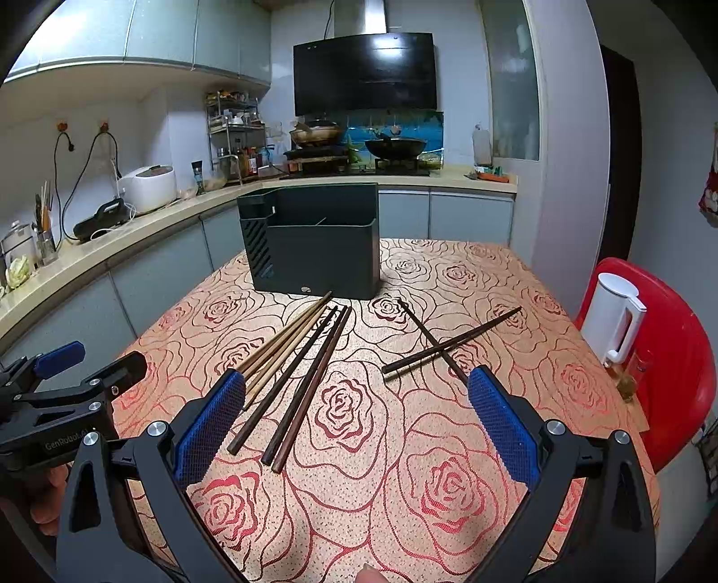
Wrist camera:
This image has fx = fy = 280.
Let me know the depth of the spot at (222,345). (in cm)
The camera is 32.4 cm from the spot at (222,345).

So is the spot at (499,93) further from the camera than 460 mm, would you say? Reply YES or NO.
YES.

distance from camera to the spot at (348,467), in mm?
Depth: 185 mm.

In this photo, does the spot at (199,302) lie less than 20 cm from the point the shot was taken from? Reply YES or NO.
NO.

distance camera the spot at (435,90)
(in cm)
About 119.3 cm from the camera.

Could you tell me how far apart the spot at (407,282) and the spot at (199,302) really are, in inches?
It's about 14.2 in.

